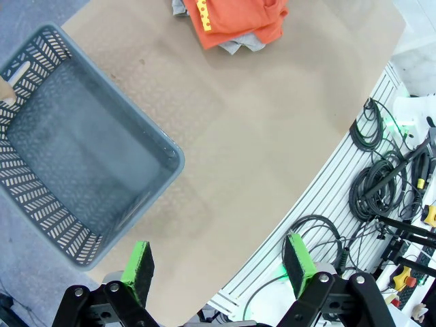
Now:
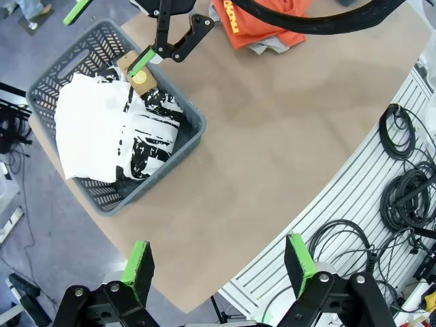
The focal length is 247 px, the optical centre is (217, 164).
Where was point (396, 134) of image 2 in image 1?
[365, 125]
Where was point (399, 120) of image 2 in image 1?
[368, 111]
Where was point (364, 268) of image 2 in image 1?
[335, 257]
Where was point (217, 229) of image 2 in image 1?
[196, 251]
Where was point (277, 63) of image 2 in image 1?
[252, 63]
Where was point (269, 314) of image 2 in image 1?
[249, 311]
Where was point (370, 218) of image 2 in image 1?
[339, 210]
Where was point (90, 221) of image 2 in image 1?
hidden
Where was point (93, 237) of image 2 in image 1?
hidden
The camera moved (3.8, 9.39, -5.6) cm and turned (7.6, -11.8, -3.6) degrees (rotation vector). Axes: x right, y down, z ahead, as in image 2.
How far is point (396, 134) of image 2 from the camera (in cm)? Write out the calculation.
In image 1: (365, 125)
Lens distortion: too large to triangulate
Depth: about 65.1 cm
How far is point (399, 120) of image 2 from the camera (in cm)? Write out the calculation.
In image 1: (368, 111)
Lens distortion: too large to triangulate
Depth: about 65.2 cm
